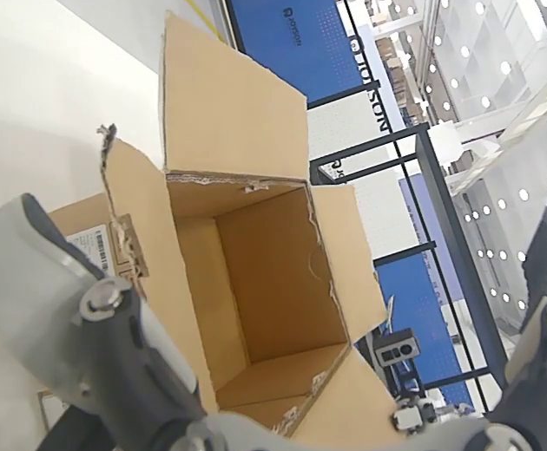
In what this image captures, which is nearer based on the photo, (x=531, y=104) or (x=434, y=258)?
(x=434, y=258)

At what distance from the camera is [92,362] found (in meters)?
0.082

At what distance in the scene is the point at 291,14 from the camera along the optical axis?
353.9 centimetres

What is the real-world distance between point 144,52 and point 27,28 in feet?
6.222

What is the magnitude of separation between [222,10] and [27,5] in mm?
3759

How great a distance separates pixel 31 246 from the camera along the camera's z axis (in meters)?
0.093

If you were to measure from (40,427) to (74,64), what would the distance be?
380mm

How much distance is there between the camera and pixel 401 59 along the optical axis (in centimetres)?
536.9

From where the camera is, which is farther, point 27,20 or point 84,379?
point 27,20

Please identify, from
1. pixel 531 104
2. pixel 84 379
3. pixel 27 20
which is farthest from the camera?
pixel 531 104

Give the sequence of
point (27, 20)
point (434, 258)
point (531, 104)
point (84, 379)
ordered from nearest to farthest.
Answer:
1. point (84, 379)
2. point (27, 20)
3. point (434, 258)
4. point (531, 104)

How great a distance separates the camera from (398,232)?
3.162 metres

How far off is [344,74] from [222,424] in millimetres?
3586

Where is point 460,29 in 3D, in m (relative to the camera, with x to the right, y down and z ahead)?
(2.608, -2.769, 5.263)

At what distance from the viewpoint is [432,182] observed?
1144 mm

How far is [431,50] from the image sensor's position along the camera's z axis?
5.542 meters

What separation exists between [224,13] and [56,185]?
152.36 inches

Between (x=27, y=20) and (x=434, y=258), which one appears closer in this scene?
(x=27, y=20)

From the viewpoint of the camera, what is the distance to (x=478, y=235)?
6116mm

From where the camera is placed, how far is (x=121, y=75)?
1.967ft

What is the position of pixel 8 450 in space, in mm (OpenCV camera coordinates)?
(-182, 155, 323)

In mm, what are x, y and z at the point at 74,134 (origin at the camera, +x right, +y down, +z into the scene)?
(-217, -100, 485)

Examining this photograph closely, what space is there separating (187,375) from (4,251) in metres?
0.045
